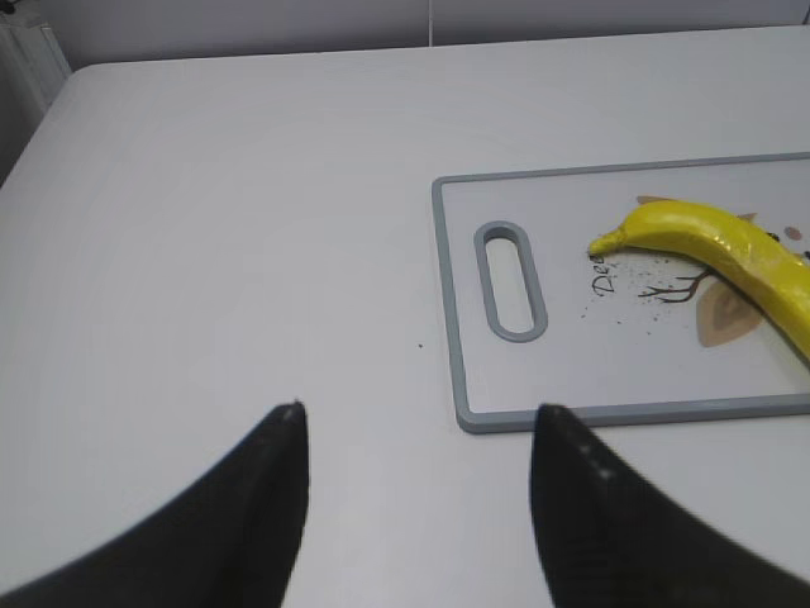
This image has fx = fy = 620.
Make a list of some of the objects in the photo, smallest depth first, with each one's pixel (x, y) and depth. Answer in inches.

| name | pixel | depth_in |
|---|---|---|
| white cutting board | [627, 338] | 16.0 |
| yellow banana | [752, 260] | 16.1 |

